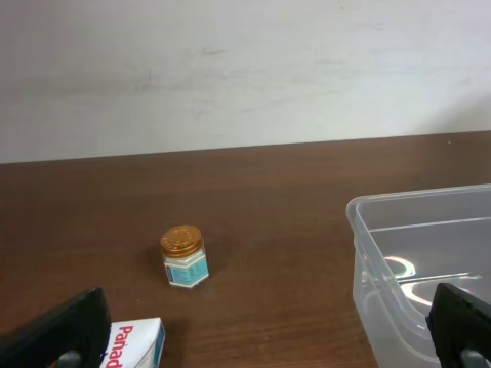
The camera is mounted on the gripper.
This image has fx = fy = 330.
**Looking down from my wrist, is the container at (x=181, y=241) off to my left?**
yes

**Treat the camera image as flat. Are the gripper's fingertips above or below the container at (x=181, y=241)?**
below

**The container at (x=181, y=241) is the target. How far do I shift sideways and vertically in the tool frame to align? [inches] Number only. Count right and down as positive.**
(-3.3, 4.3)

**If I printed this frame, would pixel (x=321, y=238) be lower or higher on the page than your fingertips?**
higher

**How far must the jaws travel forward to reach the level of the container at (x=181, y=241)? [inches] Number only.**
7.2

